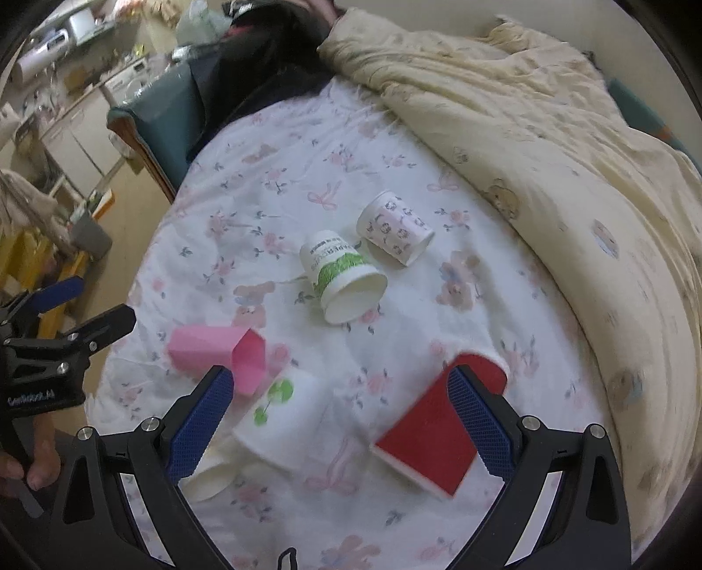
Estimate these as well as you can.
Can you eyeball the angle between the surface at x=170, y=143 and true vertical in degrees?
0 deg

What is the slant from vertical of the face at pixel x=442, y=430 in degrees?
66 deg

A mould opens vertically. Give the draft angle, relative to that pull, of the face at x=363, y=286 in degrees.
5 deg

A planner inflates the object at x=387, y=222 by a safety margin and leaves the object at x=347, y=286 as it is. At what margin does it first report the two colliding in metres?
0.03 m

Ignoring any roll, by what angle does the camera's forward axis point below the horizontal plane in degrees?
63 deg

